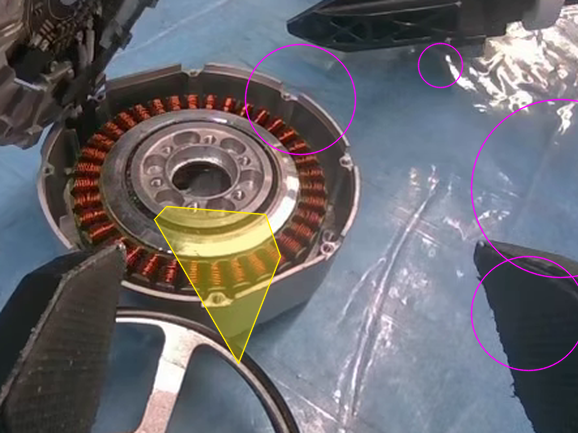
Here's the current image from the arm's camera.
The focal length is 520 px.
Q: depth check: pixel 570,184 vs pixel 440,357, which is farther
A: Pixel 570,184
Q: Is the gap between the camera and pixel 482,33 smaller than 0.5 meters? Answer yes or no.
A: Yes
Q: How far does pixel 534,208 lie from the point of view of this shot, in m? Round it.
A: 0.22 meters
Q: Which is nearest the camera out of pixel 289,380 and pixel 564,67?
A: Pixel 289,380
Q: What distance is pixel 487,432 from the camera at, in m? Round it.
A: 0.15 meters
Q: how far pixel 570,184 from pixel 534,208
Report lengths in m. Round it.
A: 0.03 meters
